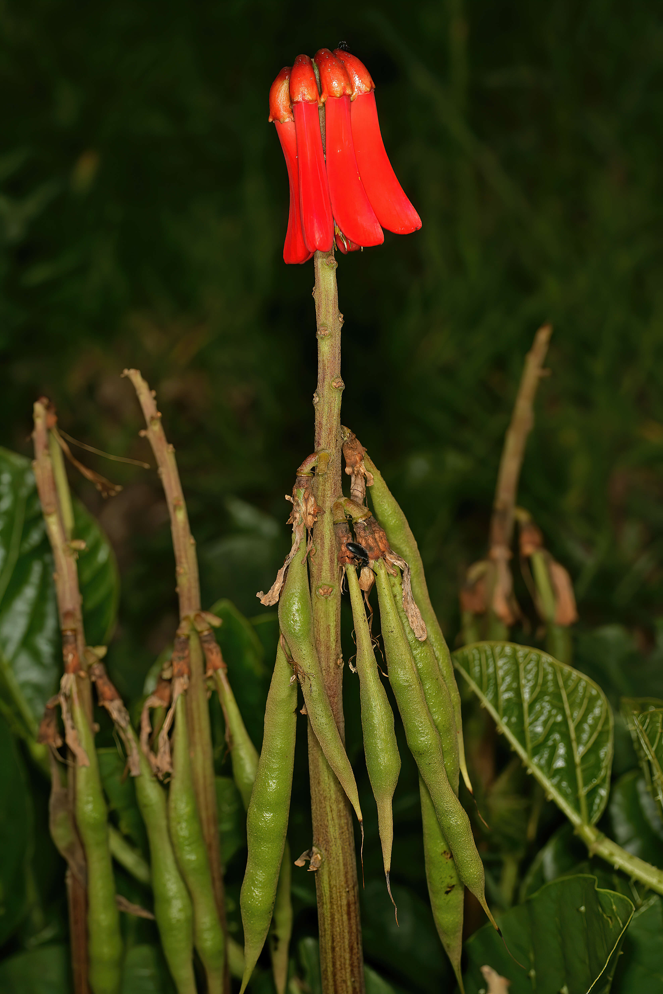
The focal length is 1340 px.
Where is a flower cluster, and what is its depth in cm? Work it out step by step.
Pixel: (345, 158)
Endpoints: (315, 55), (353, 249)
Apparent size = √((353 − 315)² + (249 − 55)²) = 198 px
Physical size ≈ 5.2 cm
Depth = focal length × physical size / apparent size = 1340 × 5.2 / 198 = 35.2 cm
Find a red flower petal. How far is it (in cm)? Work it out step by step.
Pixel: (343, 156)
Endpoints: (325, 49), (359, 244)
Apparent size = √((359 − 325)² + (244 − 49)²) = 198 px
Physical size ≈ 5.2 cm
Depth = focal length × physical size / apparent size = 1340 × 5.2 / 198 = 35.2 cm
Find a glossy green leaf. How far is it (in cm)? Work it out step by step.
Pixel: (547, 722)
Endpoints: (485, 642), (606, 799)
Apparent size = √((606 − 485)² + (799 − 642)²) = 198 px
Physical size ≈ 6.6 cm
Depth = focal length × physical size / apparent size = 1340 × 6.6 / 198 = 44.7 cm
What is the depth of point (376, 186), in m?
0.36
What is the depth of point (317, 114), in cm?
35.0
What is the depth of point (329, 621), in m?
0.36
